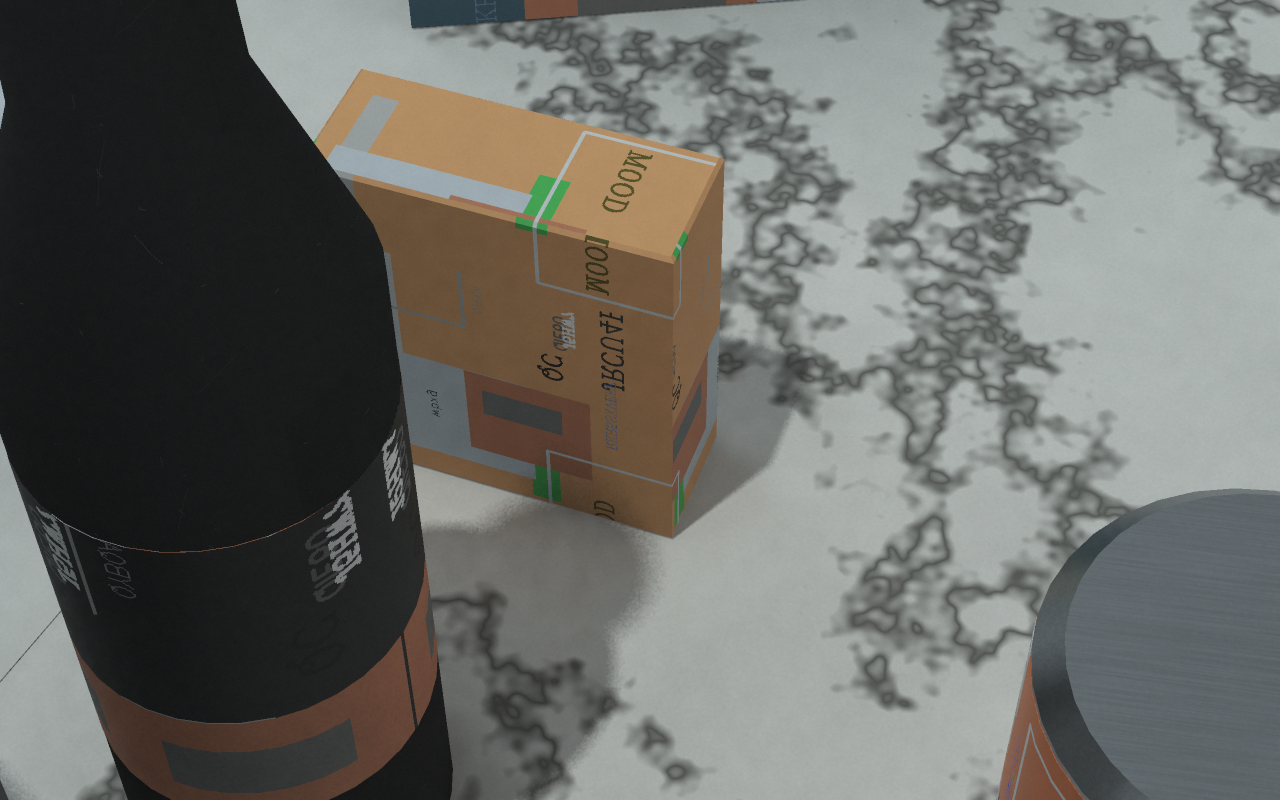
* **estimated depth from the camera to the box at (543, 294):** 429 mm
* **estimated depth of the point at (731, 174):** 542 mm
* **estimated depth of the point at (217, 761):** 374 mm
